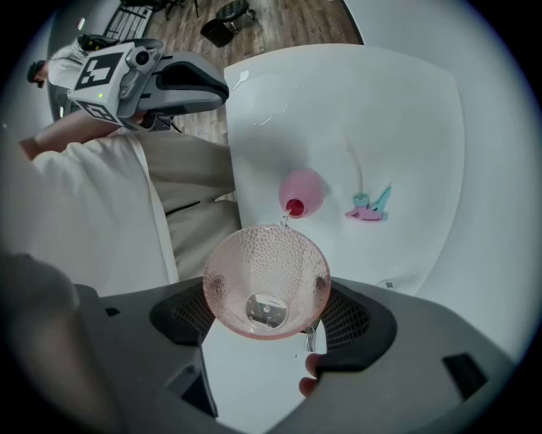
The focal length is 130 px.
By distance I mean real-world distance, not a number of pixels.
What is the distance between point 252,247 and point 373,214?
0.27 meters

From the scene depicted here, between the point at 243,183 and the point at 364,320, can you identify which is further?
the point at 243,183

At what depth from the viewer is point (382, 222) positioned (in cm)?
23.2

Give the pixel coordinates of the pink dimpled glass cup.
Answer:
(267,272)

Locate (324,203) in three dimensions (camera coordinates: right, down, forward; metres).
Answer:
(0.119, -0.027, 0.264)

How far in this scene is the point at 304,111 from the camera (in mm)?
209

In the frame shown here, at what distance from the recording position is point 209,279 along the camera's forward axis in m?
0.07

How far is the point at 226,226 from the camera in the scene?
32.0 centimetres

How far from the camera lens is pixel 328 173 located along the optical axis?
24.1 cm

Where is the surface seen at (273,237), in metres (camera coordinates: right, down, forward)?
(0.003, 0.016, 0.093)

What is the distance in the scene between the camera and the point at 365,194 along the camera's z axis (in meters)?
0.23

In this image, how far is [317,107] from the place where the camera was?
0.20 m

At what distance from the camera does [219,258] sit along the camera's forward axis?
0.08m

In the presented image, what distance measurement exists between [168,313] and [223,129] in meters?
1.36

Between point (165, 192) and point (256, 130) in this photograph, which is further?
point (256, 130)

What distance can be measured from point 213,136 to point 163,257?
1.29 meters

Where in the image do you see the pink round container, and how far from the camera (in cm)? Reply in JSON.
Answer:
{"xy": [302, 191], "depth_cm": 14.8}

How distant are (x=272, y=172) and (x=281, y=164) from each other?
0.03m
